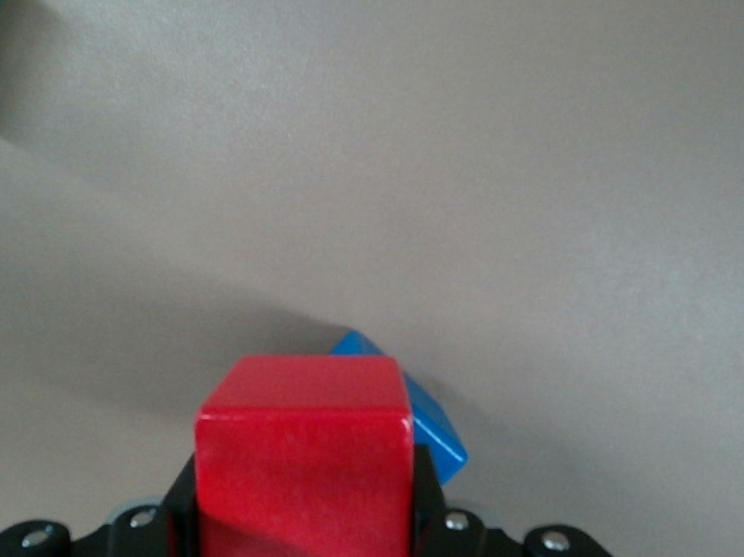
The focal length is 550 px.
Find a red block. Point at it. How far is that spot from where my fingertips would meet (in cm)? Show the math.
Where the fingertips would meet: at (317, 474), depth ≈ 16.4 cm
Red block: at (304, 436), depth ≈ 12.2 cm
Forward = object depth - fingertip depth = 12.2 - 16.4 = -4.2 cm
Right of the fingertips ≈ 0.0 cm
Down from the fingertips ≈ -2.4 cm
Distance = sqrt(forward^2 + right^2 + down^2) = sqrt((-4.2)^2 + 0.0^2 + (-2.4)^2) = 4.8 cm
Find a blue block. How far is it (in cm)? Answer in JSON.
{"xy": [432, 429], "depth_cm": 17.4}
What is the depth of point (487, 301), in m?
0.217
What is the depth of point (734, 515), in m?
0.230
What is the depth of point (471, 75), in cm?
20.7
